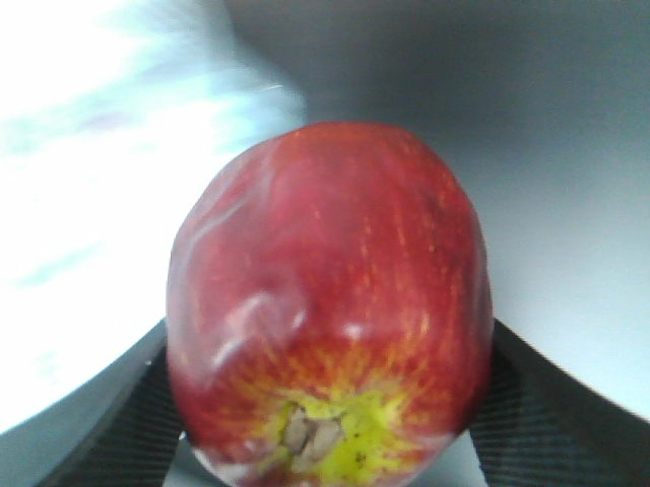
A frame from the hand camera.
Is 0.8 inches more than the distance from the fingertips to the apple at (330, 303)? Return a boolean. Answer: False
